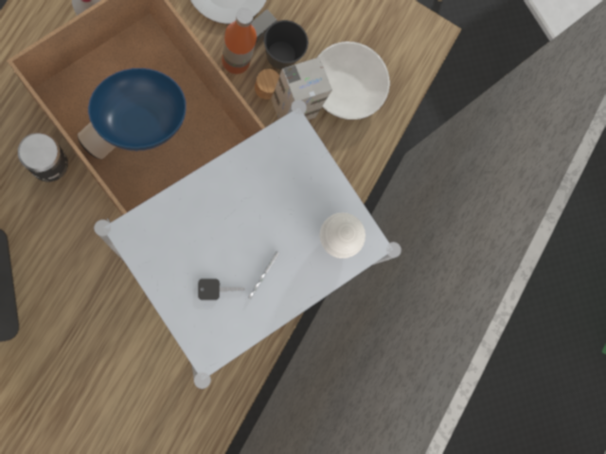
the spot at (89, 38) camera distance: 1.5 meters.
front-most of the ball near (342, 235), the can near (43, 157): The ball.
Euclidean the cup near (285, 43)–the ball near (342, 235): 0.8 meters.
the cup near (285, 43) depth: 1.6 meters.
